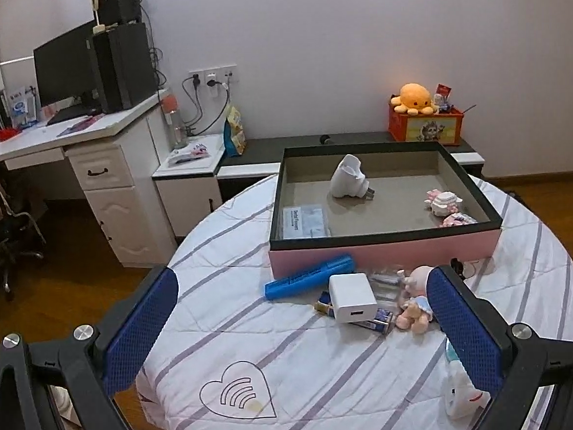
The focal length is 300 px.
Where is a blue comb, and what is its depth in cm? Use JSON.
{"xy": [307, 283], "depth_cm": 30.9}
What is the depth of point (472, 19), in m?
1.19
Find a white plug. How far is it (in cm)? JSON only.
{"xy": [349, 179], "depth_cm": 43.8}
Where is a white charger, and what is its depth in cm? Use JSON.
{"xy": [352, 299], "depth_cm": 26.7}
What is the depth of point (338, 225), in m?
0.41
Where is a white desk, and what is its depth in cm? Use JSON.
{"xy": [77, 146], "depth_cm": 96.7}
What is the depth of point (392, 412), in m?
0.19
